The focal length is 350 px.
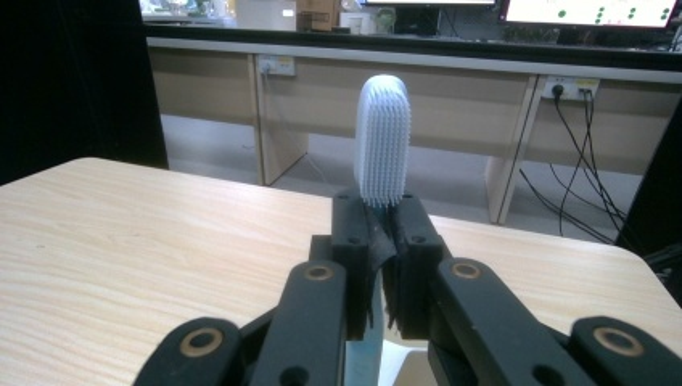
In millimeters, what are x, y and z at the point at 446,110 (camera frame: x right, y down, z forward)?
(435, -342, 1439)

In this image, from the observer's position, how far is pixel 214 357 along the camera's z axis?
0.052m

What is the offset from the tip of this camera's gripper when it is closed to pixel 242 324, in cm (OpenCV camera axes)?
(-8.8, 9.8, 16.7)

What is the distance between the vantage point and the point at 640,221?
1.109 meters

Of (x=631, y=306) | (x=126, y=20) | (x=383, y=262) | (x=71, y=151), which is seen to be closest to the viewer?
(x=383, y=262)

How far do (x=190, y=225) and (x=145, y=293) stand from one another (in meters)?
0.109

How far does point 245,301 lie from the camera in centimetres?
30.2

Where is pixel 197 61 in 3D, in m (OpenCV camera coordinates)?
(-0.659, -0.603, 1.598)

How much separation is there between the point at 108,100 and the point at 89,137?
0.520ft

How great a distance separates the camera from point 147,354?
25.3 centimetres

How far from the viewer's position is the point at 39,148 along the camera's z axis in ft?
3.843

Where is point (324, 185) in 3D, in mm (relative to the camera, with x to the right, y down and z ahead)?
(-88, -40, 1867)

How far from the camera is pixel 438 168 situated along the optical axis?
2160mm

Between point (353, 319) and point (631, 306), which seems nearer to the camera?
point (353, 319)

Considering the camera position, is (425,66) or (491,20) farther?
(491,20)

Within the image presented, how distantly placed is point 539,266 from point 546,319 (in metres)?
0.075

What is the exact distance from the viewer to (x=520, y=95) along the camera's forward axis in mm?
1341

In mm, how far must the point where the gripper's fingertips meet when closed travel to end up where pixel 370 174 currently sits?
20

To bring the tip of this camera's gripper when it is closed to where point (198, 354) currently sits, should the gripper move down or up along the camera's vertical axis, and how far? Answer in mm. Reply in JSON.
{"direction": "down", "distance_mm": 18}

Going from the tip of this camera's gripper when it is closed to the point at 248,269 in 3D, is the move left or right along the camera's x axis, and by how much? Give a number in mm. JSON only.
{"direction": "left", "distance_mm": 98}

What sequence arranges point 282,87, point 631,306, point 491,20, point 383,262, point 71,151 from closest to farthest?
point 383,262, point 631,306, point 71,151, point 282,87, point 491,20

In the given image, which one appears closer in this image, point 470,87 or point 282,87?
point 470,87

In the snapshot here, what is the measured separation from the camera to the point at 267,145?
173.3 cm

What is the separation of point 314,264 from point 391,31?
1.895 meters

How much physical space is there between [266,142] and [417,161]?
3.286 ft

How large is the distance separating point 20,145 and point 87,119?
206mm

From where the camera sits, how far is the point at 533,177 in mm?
1926
